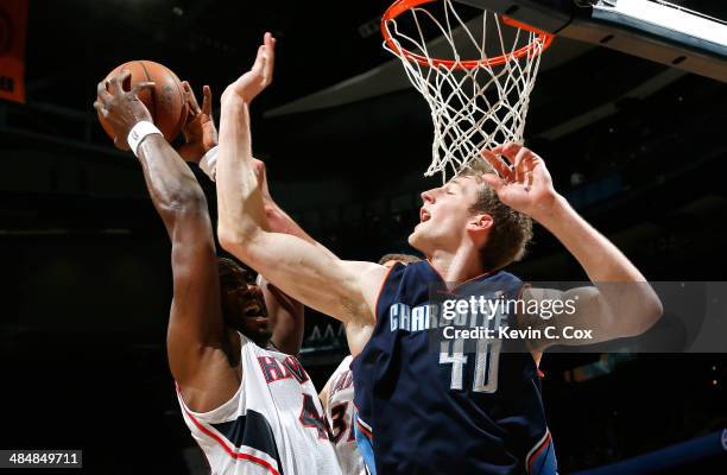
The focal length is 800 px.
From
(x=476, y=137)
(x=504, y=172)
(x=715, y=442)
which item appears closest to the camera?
(x=504, y=172)

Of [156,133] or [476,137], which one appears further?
[476,137]

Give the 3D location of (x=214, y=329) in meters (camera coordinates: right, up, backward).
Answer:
(-0.49, -0.30, -2.61)

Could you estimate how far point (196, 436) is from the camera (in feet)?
8.81

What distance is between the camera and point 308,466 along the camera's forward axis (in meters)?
2.68

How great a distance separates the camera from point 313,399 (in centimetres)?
290

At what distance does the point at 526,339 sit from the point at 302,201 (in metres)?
9.97

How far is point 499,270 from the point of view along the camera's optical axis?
7.46 ft

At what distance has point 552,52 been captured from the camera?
36.2 ft

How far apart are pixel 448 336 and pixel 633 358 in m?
6.92

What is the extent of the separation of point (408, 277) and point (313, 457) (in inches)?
35.6

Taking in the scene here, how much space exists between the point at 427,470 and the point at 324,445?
37.8 inches

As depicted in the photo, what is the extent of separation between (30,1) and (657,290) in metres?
7.56

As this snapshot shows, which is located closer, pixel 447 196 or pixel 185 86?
pixel 447 196

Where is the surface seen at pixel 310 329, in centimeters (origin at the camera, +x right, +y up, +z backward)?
(-64, -111, -964)

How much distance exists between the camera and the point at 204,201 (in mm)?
2652

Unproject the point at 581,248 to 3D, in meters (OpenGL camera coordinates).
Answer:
(0.50, -0.03, -1.82)

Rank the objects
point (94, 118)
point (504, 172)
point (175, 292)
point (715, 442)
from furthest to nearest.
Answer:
1. point (94, 118)
2. point (715, 442)
3. point (175, 292)
4. point (504, 172)

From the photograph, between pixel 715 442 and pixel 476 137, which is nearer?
pixel 476 137

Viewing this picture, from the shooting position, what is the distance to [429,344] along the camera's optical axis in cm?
199

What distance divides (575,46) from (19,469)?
8544 millimetres

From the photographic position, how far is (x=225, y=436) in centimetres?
261

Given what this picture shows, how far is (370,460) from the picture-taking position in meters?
2.03
